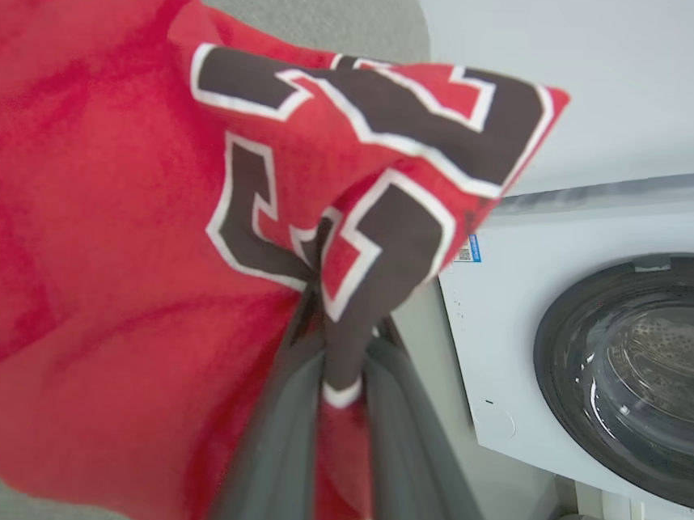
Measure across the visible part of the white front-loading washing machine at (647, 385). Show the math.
Actual size ≈ 59.2 cm
Edges: (647, 179), (647, 502)
Size in pixels = 502 - 179 = 323 px
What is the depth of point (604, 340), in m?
0.713
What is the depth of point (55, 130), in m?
0.105
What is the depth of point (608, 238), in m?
0.654
